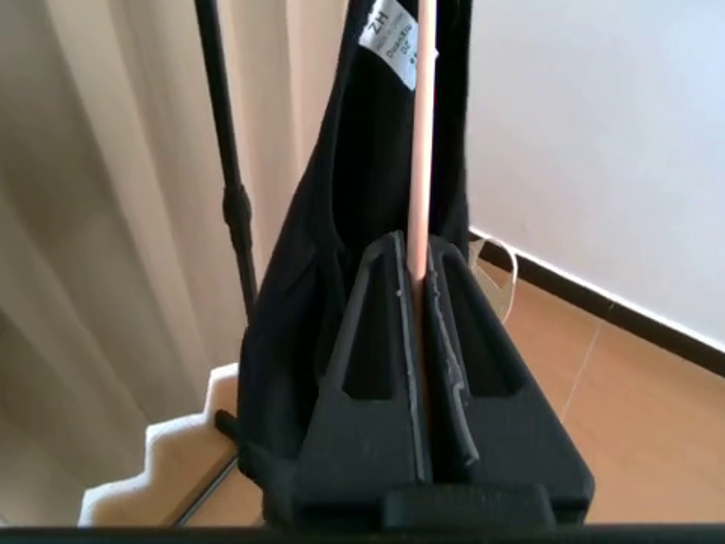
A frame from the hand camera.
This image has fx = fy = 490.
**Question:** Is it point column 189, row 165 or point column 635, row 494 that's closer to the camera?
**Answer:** Point column 189, row 165

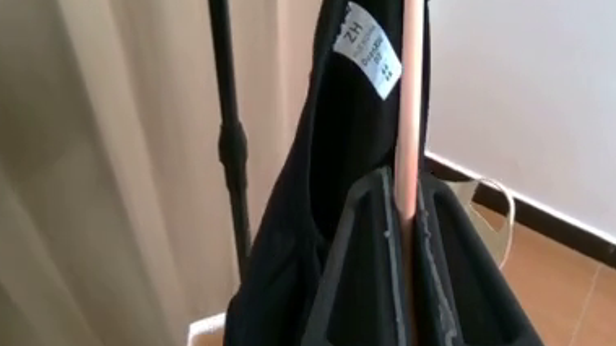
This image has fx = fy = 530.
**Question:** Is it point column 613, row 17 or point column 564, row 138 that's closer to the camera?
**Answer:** Point column 613, row 17

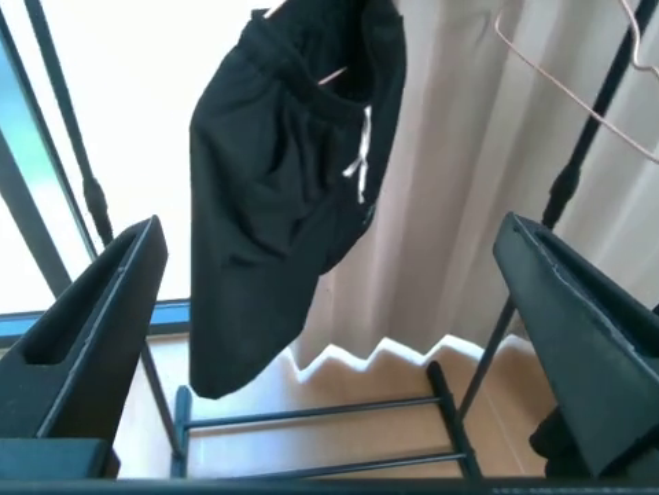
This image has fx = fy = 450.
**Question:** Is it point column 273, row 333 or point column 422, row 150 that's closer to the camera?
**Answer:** Point column 273, row 333

